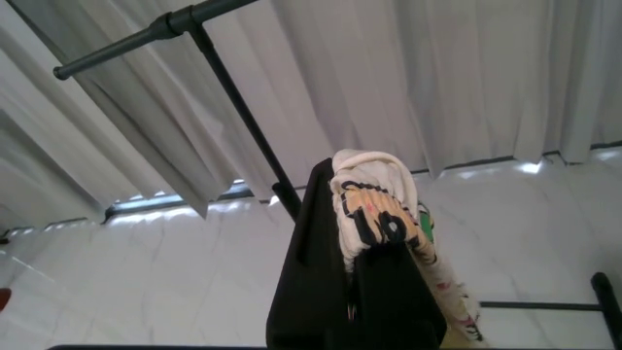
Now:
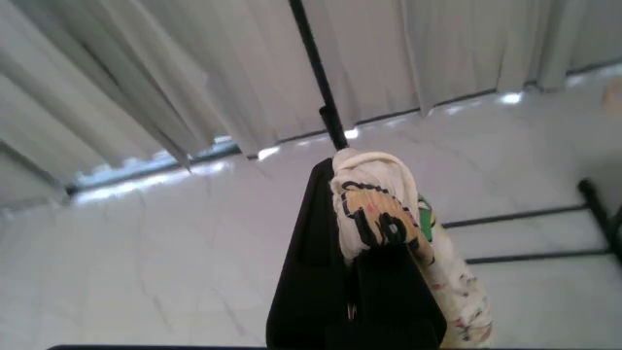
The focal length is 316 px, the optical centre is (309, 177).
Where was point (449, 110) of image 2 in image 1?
[462, 174]
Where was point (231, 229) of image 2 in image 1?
[231, 272]
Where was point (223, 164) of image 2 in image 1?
[237, 204]
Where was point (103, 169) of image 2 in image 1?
[138, 197]
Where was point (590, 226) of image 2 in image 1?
[602, 332]
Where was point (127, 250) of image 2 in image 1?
[140, 277]
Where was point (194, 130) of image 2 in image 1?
[212, 172]
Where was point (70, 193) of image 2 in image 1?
[108, 216]
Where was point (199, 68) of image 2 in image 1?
[215, 120]
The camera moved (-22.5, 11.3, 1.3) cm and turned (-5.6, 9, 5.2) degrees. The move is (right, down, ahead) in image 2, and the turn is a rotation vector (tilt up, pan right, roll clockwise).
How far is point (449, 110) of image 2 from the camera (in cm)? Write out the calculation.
In image 1: (462, 174)
Lens distortion: small
Without the rotation = (462, 174) rotated by (5.6, -9, -5.2) degrees = (403, 133)
Disparity in x = 403 − 449 = -46 px
Pixels from centre = 403 − 309 = 94 px
Depth = (focal length × move right − pixels from centre × move ahead) / disparity = (316 × (-22.5) − 94 × 1.3) / (-46) = (-7110 − 122.2) / (-46) = -7232.2 / (-46) = 157.2 cm
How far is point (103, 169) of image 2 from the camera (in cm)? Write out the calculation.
In image 1: (138, 197)
Lens distortion: small
Without the rotation = (138, 197) rotated by (5.6, -9, -5.2) degrees = (70, 186)
Disparity in x = 70 − 103 = -33 px
Pixels from centre = 70 − 309 = -239 px
Depth = (focal length × move right − pixels from centre × move ahead) / disparity = (316 × (-22.5) − (-239) × 1.3) / (-33) = (-7110 − (-310.7)) / (-33) = -6799.3 / (-33) = 206.0 cm
